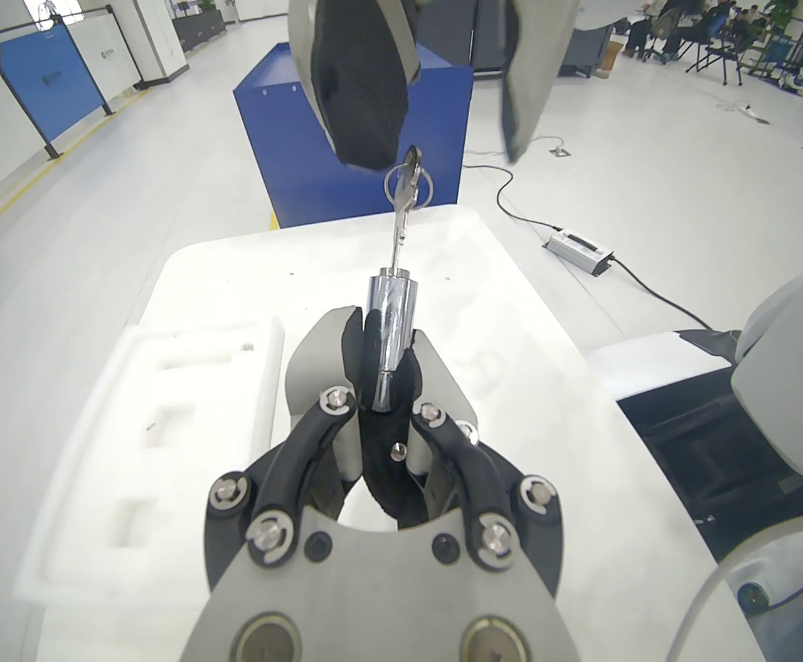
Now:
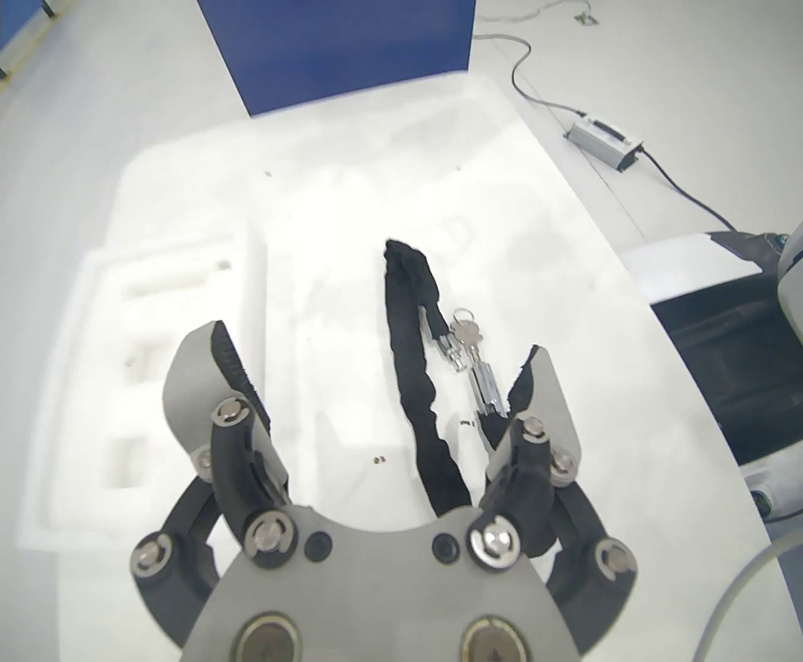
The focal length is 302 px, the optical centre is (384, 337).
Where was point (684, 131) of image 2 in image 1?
[651, 242]
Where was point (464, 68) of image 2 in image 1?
[454, 200]
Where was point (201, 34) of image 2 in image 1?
[240, 149]
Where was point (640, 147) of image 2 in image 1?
[611, 256]
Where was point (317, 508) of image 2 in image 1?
hidden
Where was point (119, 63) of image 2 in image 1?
[165, 162]
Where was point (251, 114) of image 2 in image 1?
[281, 226]
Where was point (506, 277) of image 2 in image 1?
[487, 370]
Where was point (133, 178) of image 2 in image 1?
[174, 268]
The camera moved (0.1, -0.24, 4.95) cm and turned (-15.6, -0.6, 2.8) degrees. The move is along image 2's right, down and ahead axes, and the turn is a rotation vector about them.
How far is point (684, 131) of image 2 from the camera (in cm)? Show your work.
Same point in image 1: (651, 242)
Lens distortion: too large to triangulate
Depth ~ 121.4 cm
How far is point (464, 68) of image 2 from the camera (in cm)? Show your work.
Same point in image 1: (454, 200)
Lens distortion: too large to triangulate
Depth ~ 50.9 cm
